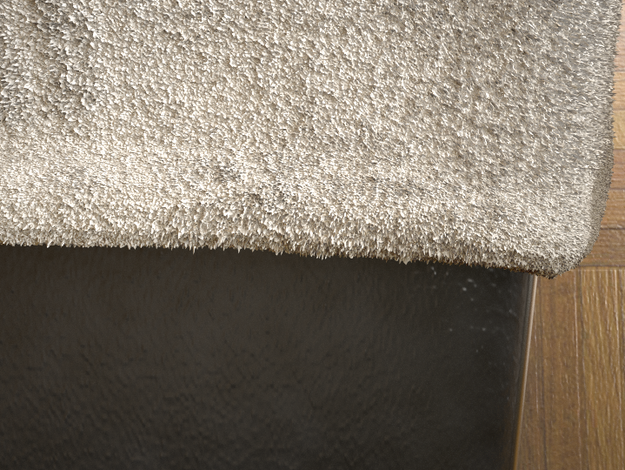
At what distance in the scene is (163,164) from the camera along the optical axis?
0.30 meters

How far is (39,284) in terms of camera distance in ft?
1.13

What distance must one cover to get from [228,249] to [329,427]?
0.10 meters

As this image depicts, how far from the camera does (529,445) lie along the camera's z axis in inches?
28.8

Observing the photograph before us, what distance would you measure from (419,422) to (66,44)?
23 centimetres

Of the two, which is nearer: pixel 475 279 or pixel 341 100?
pixel 341 100

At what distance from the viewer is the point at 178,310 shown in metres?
0.35

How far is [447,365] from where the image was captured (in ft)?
1.20

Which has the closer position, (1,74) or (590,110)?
(1,74)

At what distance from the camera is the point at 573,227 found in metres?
0.33

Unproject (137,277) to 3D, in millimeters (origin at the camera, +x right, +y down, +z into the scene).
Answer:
(-79, 19, 346)

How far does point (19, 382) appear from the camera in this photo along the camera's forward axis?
1.19 feet

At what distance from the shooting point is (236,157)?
30cm

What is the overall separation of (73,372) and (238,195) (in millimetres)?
128

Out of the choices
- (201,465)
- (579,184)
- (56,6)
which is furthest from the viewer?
(201,465)

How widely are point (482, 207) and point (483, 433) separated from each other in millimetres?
130

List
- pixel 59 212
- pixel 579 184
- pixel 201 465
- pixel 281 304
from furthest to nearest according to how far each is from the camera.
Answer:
pixel 201 465 > pixel 281 304 > pixel 579 184 > pixel 59 212

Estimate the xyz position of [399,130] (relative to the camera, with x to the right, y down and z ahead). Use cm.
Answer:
(3, -4, 30)

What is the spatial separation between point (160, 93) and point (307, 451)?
19 cm

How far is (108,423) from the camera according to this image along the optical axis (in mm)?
371

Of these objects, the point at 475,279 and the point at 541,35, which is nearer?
the point at 541,35

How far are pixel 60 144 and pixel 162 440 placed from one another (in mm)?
157

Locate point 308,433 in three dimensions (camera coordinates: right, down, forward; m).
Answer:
(0.00, 0.09, 0.38)
